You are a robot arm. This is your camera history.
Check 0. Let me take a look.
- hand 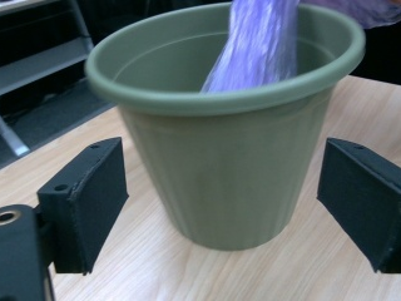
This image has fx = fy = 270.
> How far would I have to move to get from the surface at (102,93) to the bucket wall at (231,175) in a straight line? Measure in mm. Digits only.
106
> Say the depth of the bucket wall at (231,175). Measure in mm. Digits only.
203
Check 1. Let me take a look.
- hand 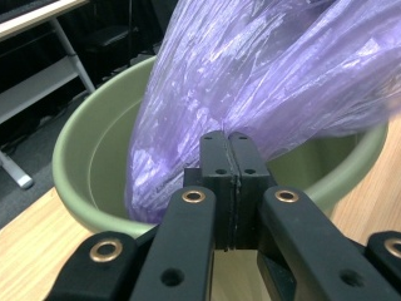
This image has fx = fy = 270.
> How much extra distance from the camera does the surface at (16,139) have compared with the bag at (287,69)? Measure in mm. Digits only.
1759
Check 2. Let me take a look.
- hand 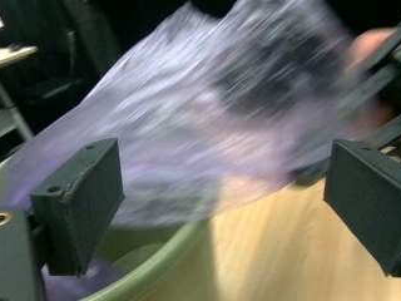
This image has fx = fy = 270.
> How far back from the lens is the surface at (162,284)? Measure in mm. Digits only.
165
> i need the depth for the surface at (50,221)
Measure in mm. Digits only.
68
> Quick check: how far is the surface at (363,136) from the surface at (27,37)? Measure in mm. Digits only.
2201
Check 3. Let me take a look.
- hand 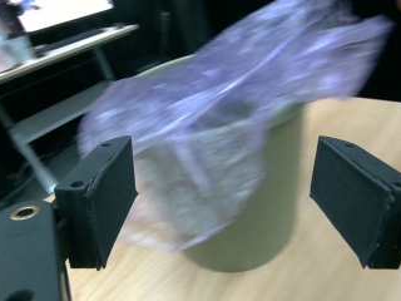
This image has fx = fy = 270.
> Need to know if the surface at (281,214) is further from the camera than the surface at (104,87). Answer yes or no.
no
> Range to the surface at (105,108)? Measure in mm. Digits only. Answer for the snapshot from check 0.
1876
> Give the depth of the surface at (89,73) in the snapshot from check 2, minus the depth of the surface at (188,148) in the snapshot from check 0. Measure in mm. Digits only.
1779
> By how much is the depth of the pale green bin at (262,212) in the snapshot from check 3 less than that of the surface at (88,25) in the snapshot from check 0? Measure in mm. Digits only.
1753
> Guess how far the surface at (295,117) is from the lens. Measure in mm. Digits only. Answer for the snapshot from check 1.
121
